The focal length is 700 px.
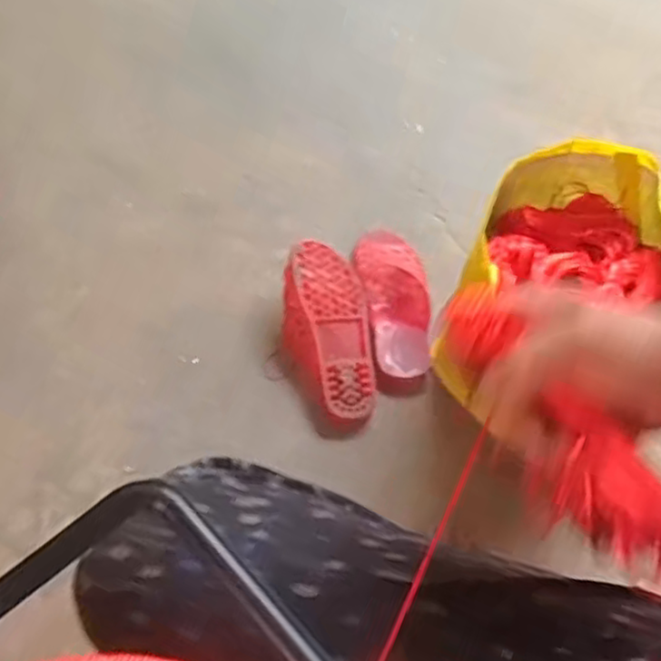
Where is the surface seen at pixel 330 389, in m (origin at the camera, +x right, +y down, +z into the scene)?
(-0.001, 0.070, 0.822)

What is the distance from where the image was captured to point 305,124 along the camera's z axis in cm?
107.3

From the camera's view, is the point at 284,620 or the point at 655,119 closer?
the point at 284,620

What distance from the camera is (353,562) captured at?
38.0 centimetres

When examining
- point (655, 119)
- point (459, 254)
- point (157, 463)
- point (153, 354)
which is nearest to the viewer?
point (157, 463)

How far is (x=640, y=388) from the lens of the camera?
33.5 cm

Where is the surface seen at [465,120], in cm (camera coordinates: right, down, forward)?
(24.7, -38.6, 127.6)

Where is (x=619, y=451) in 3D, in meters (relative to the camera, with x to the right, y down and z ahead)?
(0.138, 0.058, 0.331)

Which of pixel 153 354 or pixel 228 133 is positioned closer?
pixel 153 354

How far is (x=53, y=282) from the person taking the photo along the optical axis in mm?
937

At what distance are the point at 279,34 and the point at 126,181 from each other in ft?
1.708

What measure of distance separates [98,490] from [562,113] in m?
0.953

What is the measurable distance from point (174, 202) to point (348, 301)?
0.317m

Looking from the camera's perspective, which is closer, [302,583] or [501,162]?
[302,583]

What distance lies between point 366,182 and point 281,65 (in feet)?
1.537

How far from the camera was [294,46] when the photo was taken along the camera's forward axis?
134.0 cm

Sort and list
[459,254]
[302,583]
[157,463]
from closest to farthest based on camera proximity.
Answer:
[302,583] → [157,463] → [459,254]

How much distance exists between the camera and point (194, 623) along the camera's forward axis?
0.383 metres

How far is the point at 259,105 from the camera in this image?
1065 mm

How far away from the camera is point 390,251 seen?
926mm

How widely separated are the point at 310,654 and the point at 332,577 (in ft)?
0.192

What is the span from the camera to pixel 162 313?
91.8 centimetres

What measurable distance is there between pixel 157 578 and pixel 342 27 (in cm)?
114.0
